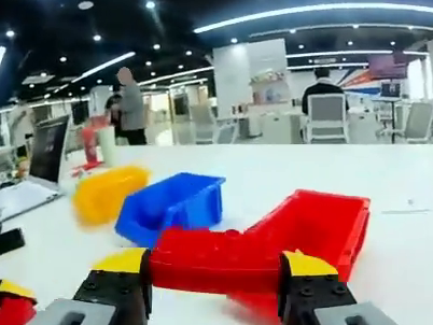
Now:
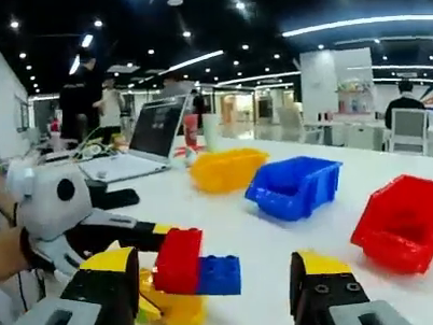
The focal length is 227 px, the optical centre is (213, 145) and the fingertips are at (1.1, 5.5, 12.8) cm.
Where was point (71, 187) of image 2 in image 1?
out of view
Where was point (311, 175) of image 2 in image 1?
[177, 206]
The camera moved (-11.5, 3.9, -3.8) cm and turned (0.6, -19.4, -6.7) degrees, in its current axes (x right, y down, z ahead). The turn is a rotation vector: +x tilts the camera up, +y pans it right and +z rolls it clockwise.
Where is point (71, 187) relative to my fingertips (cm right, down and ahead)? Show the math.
Same point in image 1: out of view, so can't triangulate
Estimated depth ≈ 19.1 cm
Right of the camera ≈ -14.1 cm
Down from the camera ≈ 4.2 cm
From the fingertips = (right, down, depth) - fingertips = (-14.1, 4.2, 19.1) - (1.1, 5.5, 12.8) = (-15.2, -1.3, 6.3) cm
Between the fingers? no
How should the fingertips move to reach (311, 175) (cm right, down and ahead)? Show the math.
Same point in image 1: (177, 206)
Lens distortion: too large to triangulate
Estimated depth ≈ 33.7 cm
Right of the camera ≈ 15.7 cm
Down from the camera ≈ 4.8 cm
From the fingertips = (right, down, depth) - fingertips = (15.7, 4.8, 33.7) - (1.1, 5.5, 12.8) = (14.6, -0.7, 20.9) cm
Between the fingers? no
